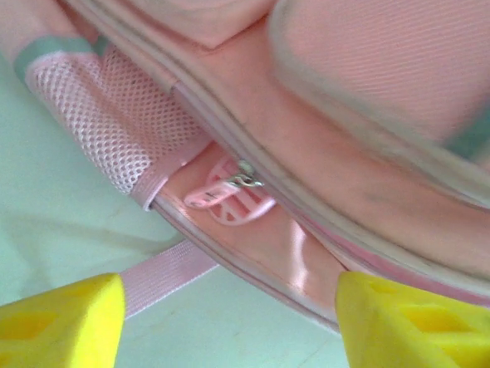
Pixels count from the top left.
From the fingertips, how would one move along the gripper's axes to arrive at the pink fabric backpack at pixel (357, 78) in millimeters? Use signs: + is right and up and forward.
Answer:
56, 43, 79
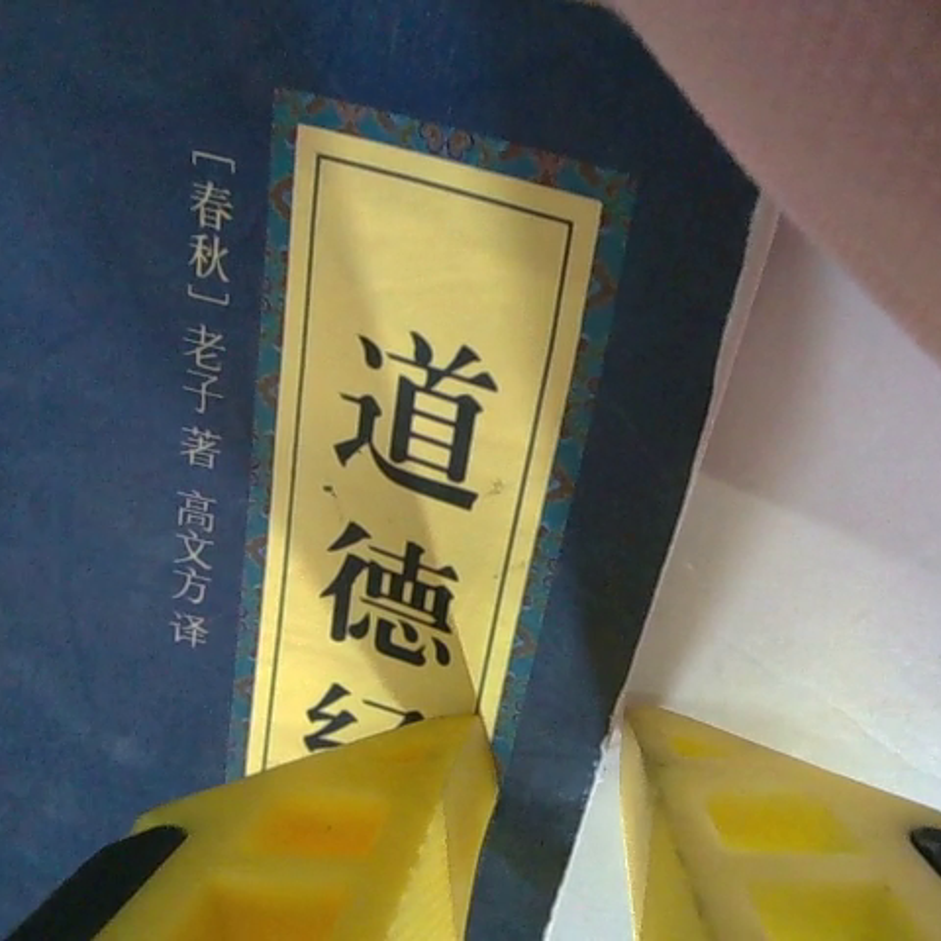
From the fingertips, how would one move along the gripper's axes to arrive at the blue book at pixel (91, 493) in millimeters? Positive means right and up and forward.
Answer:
-51, 32, 5
